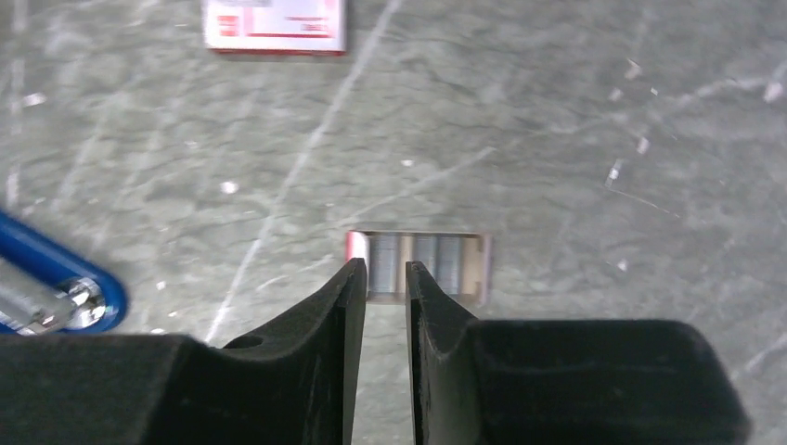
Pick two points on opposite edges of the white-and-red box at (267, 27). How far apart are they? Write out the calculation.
Actual size ≈ 7.1 cm
Opposite edges: (203, 27), (344, 27)
Size in pixels = 344 − 203 = 141 px
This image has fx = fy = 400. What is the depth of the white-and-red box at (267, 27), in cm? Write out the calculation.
Distance from the camera = focal length × actual size ÷ size in pixels = 400 × 7.1 ÷ 141 = 20.1 cm
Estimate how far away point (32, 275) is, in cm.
20.9
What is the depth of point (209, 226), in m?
0.221
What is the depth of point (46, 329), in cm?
20.0
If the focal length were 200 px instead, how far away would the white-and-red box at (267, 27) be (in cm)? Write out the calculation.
Distance from the camera = focal length × actual size ÷ size in pixels = 200 × 7.1 ÷ 141 = 10.1 cm
